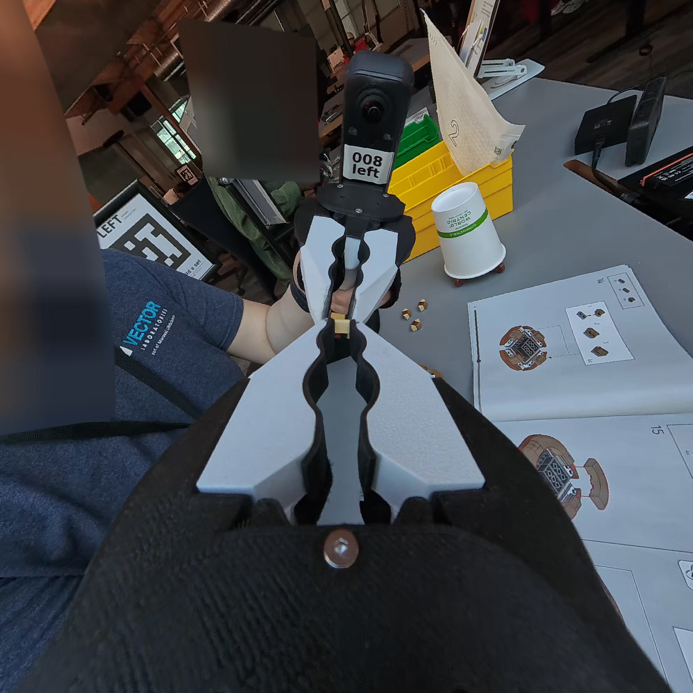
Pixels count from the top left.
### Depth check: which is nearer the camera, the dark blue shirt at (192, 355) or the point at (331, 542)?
It looks like the point at (331, 542) is nearer.

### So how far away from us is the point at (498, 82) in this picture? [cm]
I'd say 95.9 centimeters.

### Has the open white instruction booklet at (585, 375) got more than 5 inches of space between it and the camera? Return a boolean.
true

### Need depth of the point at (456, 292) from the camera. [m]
Looks like 0.461 meters.

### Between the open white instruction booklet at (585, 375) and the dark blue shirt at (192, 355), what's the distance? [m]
About 0.466 meters.

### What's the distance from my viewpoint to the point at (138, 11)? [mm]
About 3541 millimeters.

